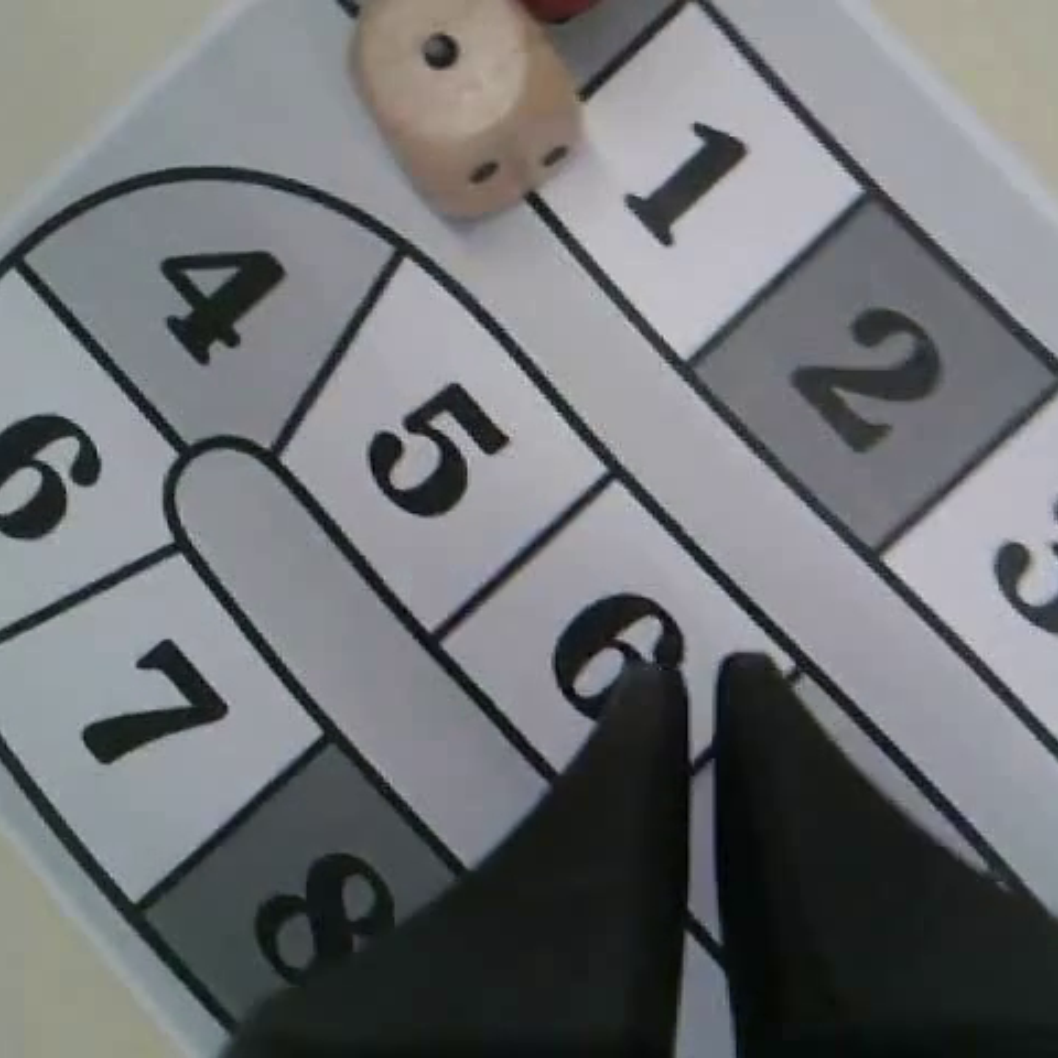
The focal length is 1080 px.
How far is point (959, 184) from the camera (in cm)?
19.1
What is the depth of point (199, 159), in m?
0.20
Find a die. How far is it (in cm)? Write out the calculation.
Position in the image: (468, 95)
Opposite edges: (384, 136), (547, 38)
Apparent size = sqrt((547 - 384)^2 + (136 - 38)^2) = 190 px
Physical size: about 2.9 cm
Distance = focal length * physical size / apparent size = 1080 * 2.9 / 190 = 16.5 cm
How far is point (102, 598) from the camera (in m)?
0.20
